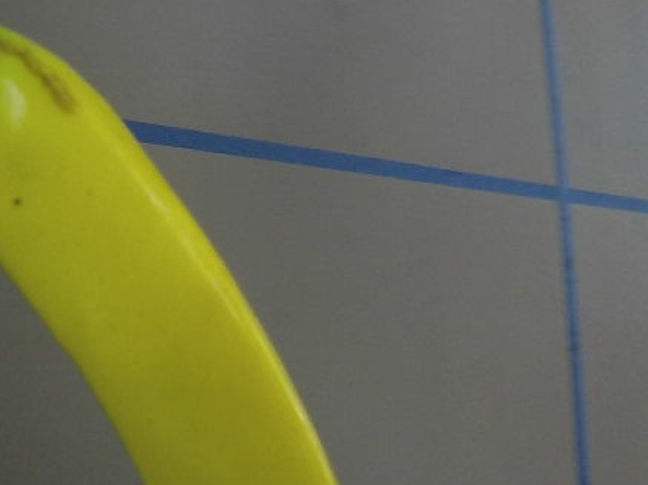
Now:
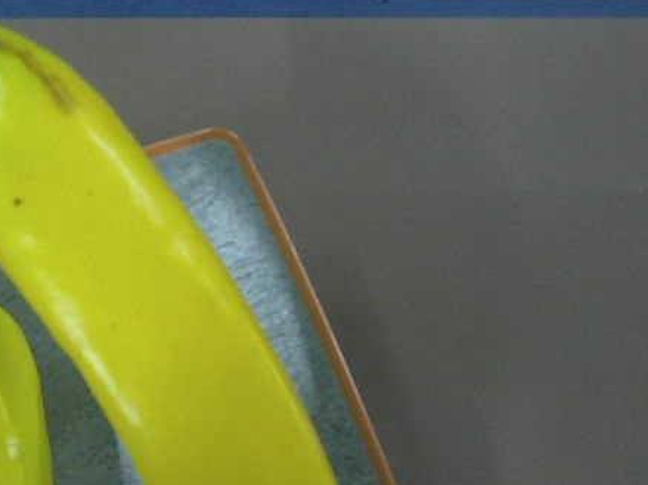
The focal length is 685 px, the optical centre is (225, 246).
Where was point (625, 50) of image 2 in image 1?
out of view
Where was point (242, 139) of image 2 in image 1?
out of view
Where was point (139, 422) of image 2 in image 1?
moved
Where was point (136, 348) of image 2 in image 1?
moved
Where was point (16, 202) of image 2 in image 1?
moved
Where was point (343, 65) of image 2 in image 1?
out of view
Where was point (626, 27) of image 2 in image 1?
out of view
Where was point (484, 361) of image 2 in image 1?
out of view
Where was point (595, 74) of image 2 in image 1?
out of view
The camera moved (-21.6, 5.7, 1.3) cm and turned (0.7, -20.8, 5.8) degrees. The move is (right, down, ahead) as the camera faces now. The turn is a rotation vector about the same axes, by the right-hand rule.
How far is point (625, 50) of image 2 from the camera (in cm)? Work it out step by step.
Same point in image 1: out of view, so can't triangulate
Depth ≈ 30.0 cm
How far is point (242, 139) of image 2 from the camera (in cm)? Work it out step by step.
Same point in image 1: out of view, so can't triangulate
Depth ≈ 28.1 cm
